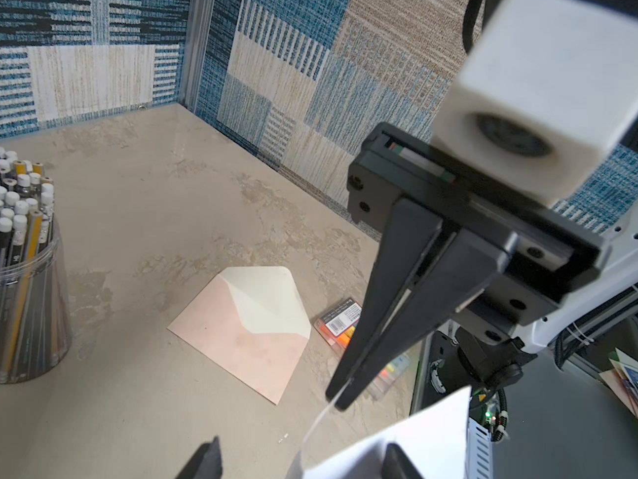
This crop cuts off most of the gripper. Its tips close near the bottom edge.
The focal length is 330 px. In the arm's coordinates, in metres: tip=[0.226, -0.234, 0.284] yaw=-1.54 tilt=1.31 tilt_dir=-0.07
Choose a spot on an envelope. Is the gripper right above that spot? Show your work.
Envelope: pixel (244, 323)
Spot straight below the gripper: (296, 462)
Offset right in the image ≈ 0.023 m, ignoring height (the point only appears left of the landing spot because of the viewpoint)
Offset up in the image ≈ 0.257 m
Image right, in the arm's axes = (cos(yaw), sin(yaw)) = (cos(-1.54), sin(-1.54)) = (0.031, -1.000)
Image up, in the arm's axes = (-sin(yaw), cos(yaw)) = (1.000, 0.031)
Move = offset right · image right + offset up · image up = 0.023 · (0.031, -1.000) + 0.257 · (1.000, 0.031) = (0.258, -0.015) m
Target = tip + move = (0.226, -0.234) + (0.258, -0.015) = (0.484, -0.249) m
Distance to move = √(0.258² + (-0.015)²) = 0.258 m
Lined up (within 0.02 m)? 0.258 ≥ 0.02, so no
